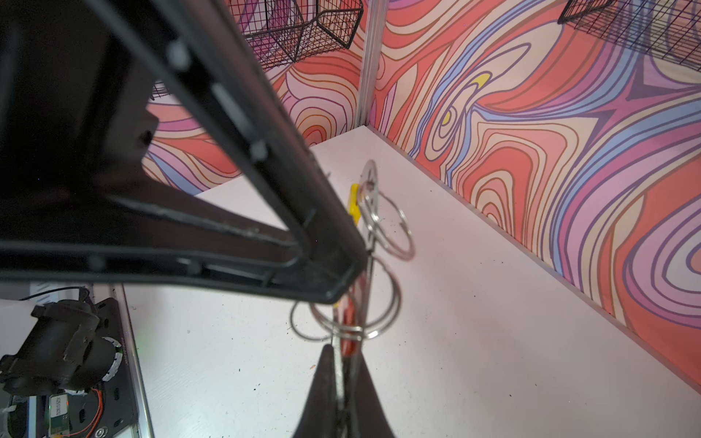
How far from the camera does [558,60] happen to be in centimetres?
41.4

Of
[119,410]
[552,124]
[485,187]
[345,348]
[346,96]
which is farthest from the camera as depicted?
[346,96]

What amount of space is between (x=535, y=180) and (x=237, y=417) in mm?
667

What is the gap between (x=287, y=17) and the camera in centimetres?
51.1

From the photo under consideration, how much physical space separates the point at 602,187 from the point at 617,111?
0.390ft

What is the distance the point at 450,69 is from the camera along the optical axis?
558mm

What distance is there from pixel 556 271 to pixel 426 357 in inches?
14.71

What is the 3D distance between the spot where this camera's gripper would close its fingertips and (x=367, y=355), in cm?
35.0

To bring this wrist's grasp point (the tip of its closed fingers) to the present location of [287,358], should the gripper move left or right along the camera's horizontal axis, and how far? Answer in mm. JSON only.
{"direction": "left", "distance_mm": 77}

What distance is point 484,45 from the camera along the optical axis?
1.609 ft

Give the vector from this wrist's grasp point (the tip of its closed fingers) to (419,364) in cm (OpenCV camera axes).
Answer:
(13.6, 17.2, 30.4)

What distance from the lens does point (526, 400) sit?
379mm

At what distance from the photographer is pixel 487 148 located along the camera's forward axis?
1.839 feet

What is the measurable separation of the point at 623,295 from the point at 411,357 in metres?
0.43

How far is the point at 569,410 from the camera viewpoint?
14.74 inches

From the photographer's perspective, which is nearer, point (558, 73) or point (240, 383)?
point (240, 383)

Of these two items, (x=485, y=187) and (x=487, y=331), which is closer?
(x=487, y=331)

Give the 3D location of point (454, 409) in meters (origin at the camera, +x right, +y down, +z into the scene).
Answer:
(0.177, 0.267, 0.366)

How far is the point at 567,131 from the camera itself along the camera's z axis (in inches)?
17.31

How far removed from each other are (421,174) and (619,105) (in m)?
0.36

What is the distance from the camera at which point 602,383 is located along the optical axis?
40.0 cm

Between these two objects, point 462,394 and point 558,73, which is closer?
point 462,394

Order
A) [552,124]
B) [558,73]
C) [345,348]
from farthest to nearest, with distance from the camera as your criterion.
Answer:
1. [552,124]
2. [558,73]
3. [345,348]

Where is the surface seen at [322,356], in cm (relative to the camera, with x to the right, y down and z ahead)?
(-0.5, 4.5, 8.5)

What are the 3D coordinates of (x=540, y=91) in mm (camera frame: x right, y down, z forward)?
(374, -217, 449)

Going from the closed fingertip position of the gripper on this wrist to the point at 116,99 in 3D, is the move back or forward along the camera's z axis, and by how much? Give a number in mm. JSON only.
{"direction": "back", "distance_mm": 43}
